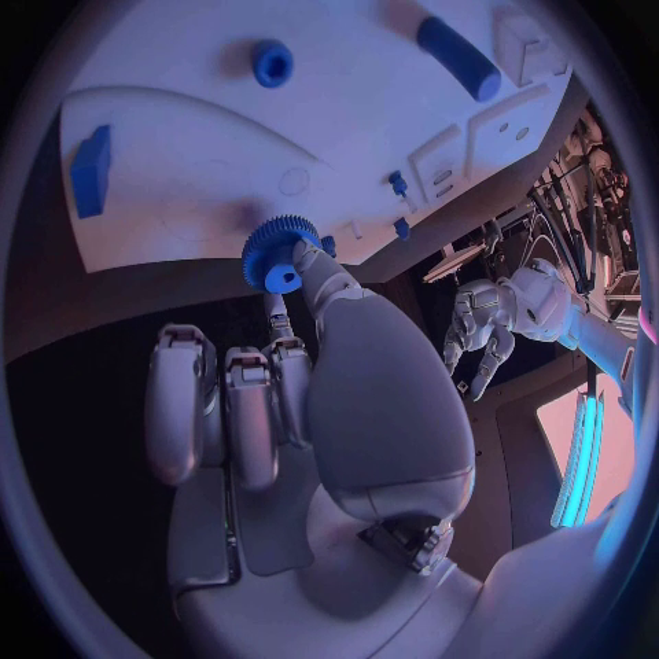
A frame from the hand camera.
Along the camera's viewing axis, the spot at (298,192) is 5.0 inches out.
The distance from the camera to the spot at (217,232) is 4.8 inches.
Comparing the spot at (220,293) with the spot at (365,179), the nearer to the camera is the spot at (365,179).
